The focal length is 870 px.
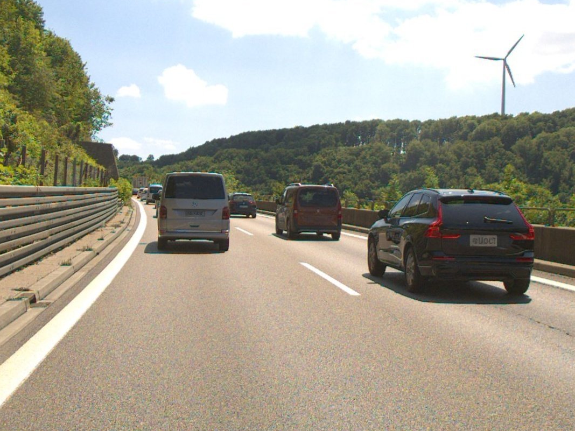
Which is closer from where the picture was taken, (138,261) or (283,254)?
(138,261)

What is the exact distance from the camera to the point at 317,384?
23.1ft

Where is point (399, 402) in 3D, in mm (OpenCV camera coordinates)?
(836, 1330, 6620)

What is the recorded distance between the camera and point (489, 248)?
12968 millimetres

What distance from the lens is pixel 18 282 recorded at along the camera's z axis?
12.8m

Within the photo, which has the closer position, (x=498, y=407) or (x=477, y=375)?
(x=498, y=407)

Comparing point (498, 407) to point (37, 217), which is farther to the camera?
point (37, 217)

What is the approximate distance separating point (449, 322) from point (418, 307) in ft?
4.87

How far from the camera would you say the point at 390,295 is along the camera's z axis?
13229 millimetres

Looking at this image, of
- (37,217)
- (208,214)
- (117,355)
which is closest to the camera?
(117,355)

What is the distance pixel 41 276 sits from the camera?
1392 cm

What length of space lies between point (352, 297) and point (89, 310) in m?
4.07

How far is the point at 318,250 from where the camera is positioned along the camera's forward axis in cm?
2380

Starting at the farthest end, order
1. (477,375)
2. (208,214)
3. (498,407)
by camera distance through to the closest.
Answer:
(208,214) → (477,375) → (498,407)

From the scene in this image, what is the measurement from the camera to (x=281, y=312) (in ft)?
36.8

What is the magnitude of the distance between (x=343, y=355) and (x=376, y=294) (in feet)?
16.8

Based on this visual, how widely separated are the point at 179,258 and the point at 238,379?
12.6 meters

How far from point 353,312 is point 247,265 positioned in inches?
272

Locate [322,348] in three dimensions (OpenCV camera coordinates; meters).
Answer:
(0.34, 1.24, 8.61)

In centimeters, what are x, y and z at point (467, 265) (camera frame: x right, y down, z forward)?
(261, 69, 1290)

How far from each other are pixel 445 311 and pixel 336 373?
4.70m

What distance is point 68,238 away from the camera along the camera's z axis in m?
20.4

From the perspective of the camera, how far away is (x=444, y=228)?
12987 mm
